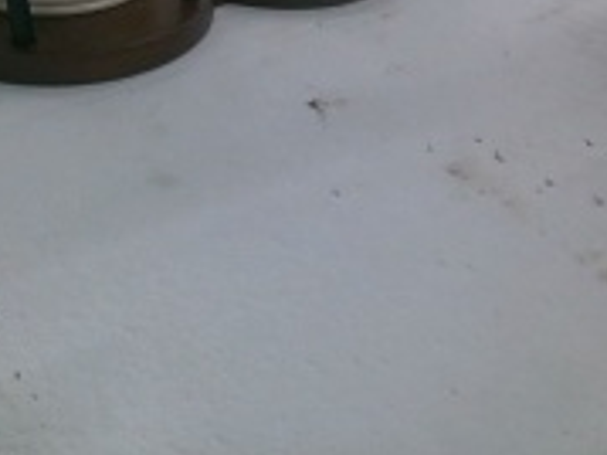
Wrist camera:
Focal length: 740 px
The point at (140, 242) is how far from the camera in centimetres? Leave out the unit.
17.8
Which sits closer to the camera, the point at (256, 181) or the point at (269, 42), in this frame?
point at (256, 181)
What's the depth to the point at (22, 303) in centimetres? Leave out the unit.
16.0
